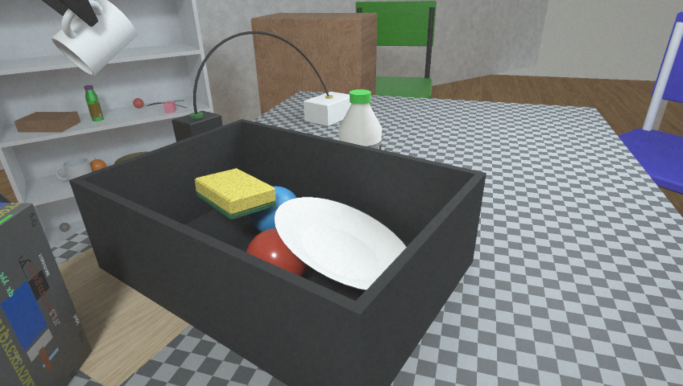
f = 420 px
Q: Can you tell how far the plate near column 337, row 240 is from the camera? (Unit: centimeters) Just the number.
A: 48.5
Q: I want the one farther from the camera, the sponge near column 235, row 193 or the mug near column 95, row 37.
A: mug
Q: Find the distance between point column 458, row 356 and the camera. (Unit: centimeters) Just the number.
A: 39.1
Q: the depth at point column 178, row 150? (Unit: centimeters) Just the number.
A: 56.4
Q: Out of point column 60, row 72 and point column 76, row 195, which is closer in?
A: point column 76, row 195
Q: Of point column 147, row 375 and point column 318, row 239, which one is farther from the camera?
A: point column 318, row 239
